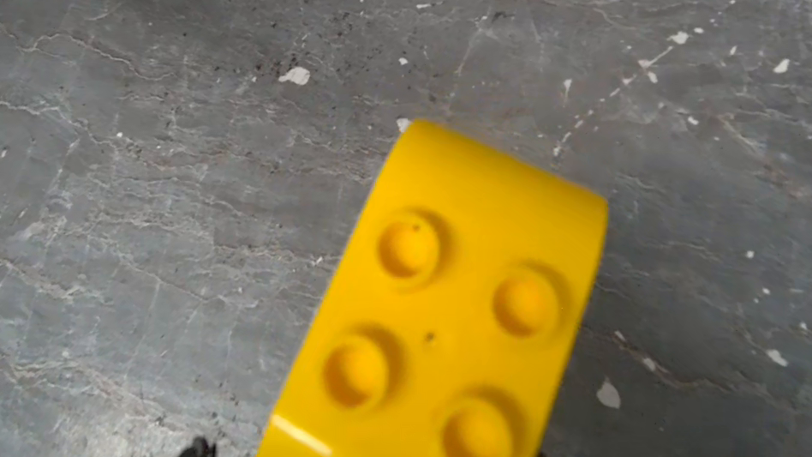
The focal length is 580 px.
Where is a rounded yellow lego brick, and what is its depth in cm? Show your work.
Location: (397, 451)
Opposite edges: (313, 321), (546, 422)
Size in pixels = √((546 − 313)² + (422 − 321)²) = 254 px
Actual size ≈ 3.2 cm
Distance = focal length × actual size / size in pixels = 580 × 3.2 / 254 = 7.3 cm
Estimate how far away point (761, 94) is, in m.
0.217
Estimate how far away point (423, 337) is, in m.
0.075
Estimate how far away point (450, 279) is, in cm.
7.7
